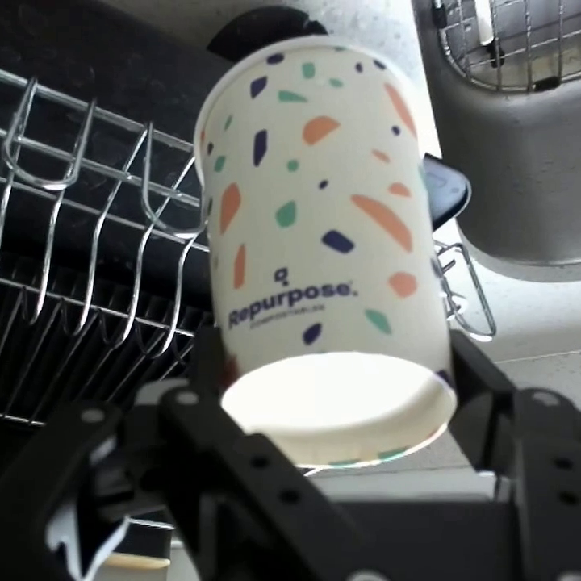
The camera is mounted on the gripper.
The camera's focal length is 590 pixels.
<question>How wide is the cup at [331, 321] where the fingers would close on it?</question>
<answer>Approximately 5.9 centimeters.</answer>
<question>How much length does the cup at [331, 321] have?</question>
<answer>About 12.1 centimeters.</answer>
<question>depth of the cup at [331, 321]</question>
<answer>Depth: 13.3 centimeters.</answer>
